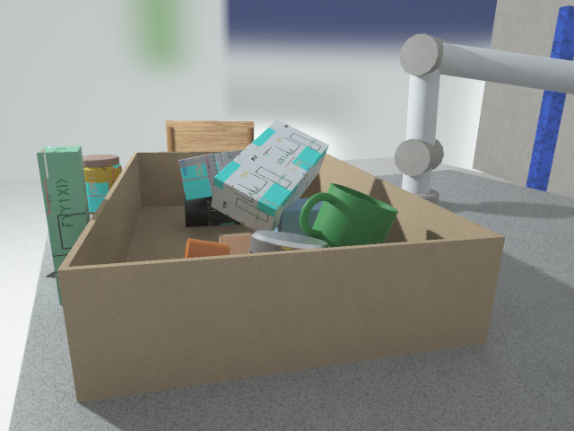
A string stretched from the mug at (348, 217) to the box at (63, 199) would measure 12.7 inches.
Of the box at (63, 199) and the spot at pixel (549, 67), the more distant from the viewpoint is the spot at pixel (549, 67).
The distance from the camera to the mug at (348, 217) is 18.7 inches.
